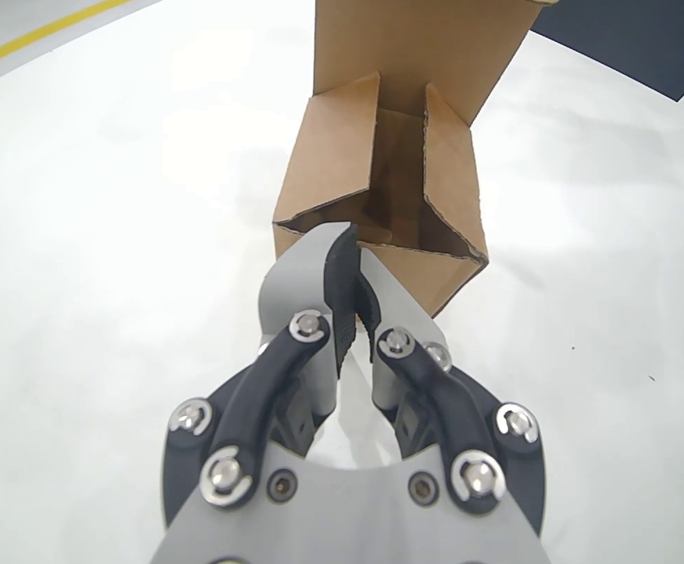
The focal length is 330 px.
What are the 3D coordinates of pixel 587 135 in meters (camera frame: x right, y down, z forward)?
(0.243, -0.144, 0.301)

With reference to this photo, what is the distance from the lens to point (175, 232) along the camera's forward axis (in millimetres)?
215

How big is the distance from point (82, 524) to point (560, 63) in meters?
0.569

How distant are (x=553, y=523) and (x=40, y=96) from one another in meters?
0.454

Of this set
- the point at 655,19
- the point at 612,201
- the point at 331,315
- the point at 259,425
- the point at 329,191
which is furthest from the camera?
the point at 655,19

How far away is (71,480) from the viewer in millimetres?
153

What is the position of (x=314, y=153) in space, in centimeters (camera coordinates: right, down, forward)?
(-1.1, -5.2, 13.1)

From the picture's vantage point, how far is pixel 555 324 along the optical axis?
209 mm

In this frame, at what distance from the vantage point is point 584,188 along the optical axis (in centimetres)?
26.8

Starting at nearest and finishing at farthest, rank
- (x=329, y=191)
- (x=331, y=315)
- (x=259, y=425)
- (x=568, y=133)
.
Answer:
(x=259, y=425) → (x=331, y=315) → (x=329, y=191) → (x=568, y=133)

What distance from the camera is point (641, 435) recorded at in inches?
7.14

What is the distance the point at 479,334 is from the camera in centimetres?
20.3

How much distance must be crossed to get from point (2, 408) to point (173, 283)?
0.101m

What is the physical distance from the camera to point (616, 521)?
0.530 ft

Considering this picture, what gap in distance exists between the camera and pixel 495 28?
0.110m

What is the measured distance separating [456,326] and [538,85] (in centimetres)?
30.9

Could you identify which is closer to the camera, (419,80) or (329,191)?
(329,191)

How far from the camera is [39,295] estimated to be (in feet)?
0.618

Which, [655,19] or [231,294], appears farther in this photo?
[655,19]

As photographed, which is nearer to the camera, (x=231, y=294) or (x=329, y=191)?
(x=329, y=191)

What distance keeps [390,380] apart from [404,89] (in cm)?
13.2

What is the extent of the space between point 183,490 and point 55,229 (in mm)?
219

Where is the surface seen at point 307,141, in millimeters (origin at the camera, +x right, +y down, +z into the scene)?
(-15, -60, 138)
